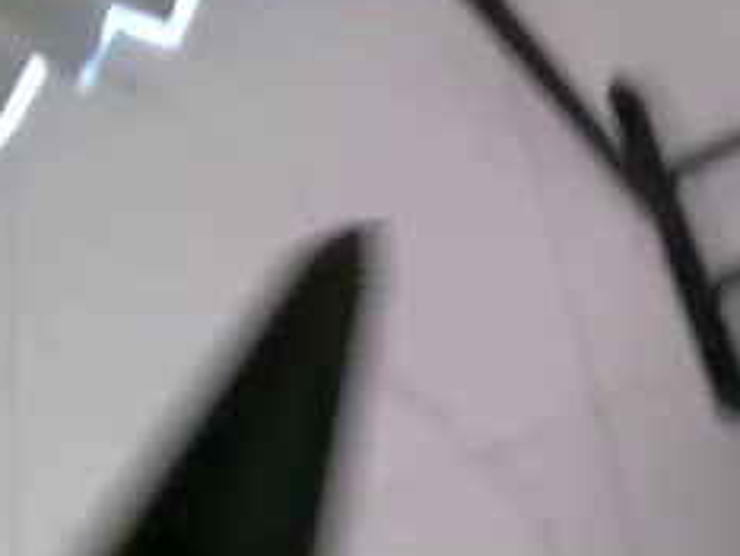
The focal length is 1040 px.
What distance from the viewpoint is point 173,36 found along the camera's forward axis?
1.554 m

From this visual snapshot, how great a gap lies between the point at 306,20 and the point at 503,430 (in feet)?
2.162

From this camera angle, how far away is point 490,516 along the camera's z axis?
1.070 meters

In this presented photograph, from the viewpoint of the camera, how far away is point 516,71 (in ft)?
4.055

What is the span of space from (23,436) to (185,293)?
29.5 cm

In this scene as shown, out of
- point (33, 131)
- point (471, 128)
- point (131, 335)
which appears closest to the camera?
point (471, 128)

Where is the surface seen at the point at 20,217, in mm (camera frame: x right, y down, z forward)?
(-499, -88, 1595)

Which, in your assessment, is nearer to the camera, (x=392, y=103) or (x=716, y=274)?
(x=716, y=274)

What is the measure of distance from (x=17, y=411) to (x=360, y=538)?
1.884 feet

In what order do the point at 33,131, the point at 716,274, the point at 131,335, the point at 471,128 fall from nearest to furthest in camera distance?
the point at 716,274
the point at 471,128
the point at 131,335
the point at 33,131

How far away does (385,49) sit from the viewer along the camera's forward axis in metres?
1.351

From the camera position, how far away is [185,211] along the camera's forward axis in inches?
56.58

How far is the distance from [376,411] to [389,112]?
0.386 metres

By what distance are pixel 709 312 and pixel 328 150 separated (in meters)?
0.563

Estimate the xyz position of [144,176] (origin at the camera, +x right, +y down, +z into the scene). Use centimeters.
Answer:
(-30.5, -14.1, 149.7)

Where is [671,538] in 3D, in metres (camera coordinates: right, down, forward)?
(0.293, 0.254, 0.962)

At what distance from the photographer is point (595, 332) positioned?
42.21 inches

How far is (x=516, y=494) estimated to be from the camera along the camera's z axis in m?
1.063

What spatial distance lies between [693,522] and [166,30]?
41.06 inches

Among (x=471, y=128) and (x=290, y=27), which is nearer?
(x=471, y=128)

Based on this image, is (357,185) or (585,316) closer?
(585,316)

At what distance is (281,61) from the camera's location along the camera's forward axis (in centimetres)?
143.4

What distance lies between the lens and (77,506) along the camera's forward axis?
1.359 m
